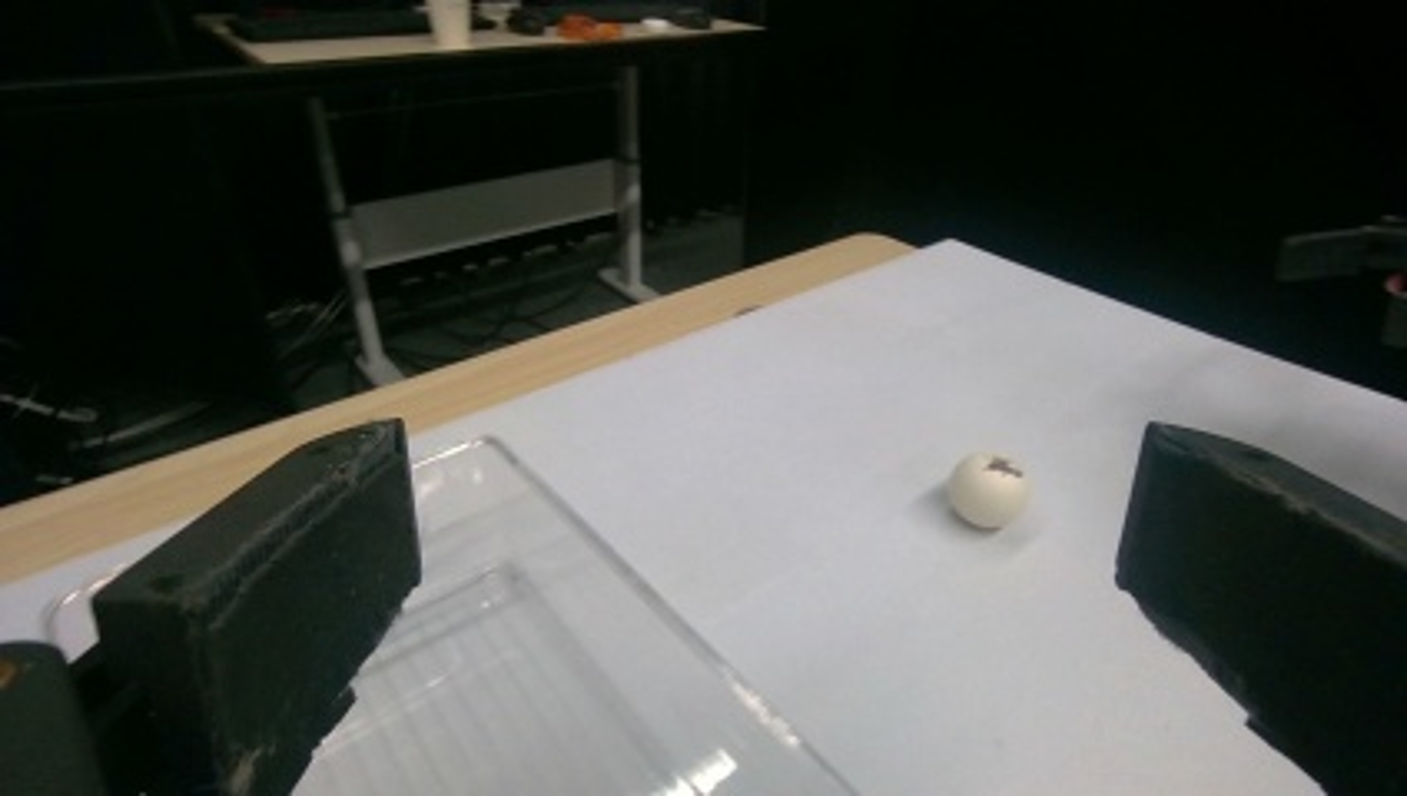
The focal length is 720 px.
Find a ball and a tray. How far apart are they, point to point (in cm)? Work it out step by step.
Ball: at (990, 492), depth ~ 36.5 cm
Tray: at (499, 482), depth ~ 32.6 cm
Difference across the image ~ 23.8 cm
Depth difference = 36.5 - 32.6 = 3.9 cm
Straight-line distance = sqrt(difference across the image**2 + depth difference**2) = sqrt(23.8**2 + 3.9**2) = 24.1 cm
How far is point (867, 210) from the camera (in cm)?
127.2
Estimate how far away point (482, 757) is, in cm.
27.3
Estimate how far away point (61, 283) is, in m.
1.237
